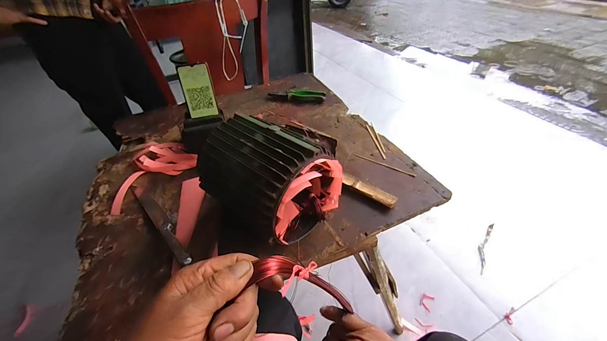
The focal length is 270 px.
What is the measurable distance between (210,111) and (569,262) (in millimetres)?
1491

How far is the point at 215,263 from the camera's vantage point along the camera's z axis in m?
0.24

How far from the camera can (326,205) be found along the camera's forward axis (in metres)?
0.50

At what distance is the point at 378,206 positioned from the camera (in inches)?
21.61

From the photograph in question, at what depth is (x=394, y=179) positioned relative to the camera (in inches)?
23.67

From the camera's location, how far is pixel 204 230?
0.52 m

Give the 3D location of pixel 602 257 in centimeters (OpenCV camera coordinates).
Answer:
(119.6, 34.8, 107.2)

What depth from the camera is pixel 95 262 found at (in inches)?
20.03

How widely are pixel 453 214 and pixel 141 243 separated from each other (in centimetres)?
127.4

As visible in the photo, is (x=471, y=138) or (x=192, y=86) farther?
(x=471, y=138)

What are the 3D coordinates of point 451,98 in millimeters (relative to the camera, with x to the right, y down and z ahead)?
(1308, -634, 2364)

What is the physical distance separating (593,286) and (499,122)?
1.27 meters

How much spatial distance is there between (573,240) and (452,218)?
0.47 m

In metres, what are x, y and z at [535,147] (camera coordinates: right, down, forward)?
(1.574, -0.154, 1.816)

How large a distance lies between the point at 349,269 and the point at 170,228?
72.5cm

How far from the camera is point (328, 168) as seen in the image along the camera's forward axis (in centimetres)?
45.4

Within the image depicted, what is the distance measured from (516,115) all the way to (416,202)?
81.37 inches

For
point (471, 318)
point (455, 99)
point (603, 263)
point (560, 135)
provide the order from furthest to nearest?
point (455, 99) > point (560, 135) > point (603, 263) > point (471, 318)

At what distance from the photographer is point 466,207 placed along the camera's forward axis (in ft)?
4.28

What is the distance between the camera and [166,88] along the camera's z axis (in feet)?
3.05

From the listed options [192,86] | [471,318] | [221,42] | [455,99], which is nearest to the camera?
[192,86]

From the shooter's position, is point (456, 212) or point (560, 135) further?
point (560, 135)

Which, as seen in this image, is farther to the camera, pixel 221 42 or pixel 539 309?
pixel 539 309
